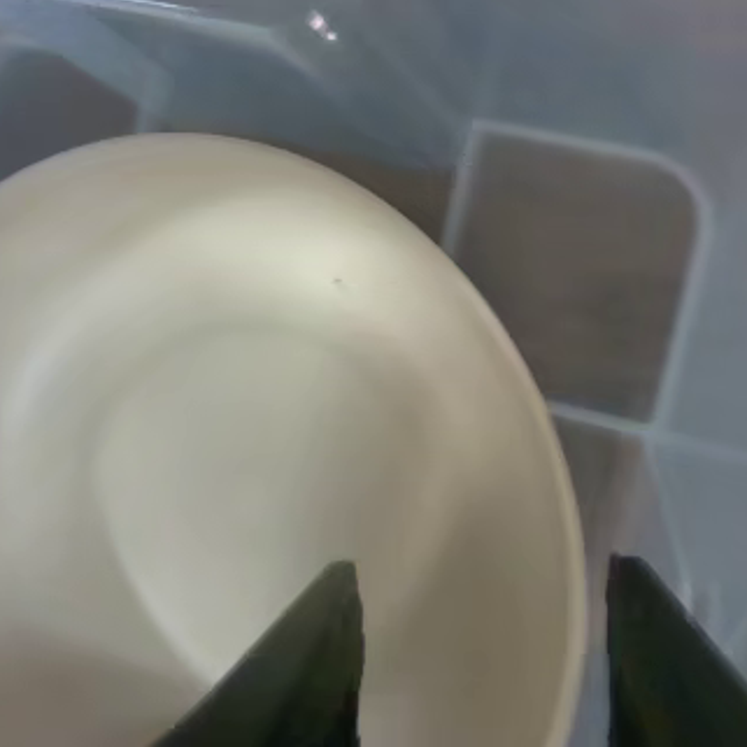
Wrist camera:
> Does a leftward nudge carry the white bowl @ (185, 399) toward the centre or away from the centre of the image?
away from the centre
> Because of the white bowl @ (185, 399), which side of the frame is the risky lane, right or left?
left
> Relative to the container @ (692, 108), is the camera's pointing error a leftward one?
yes
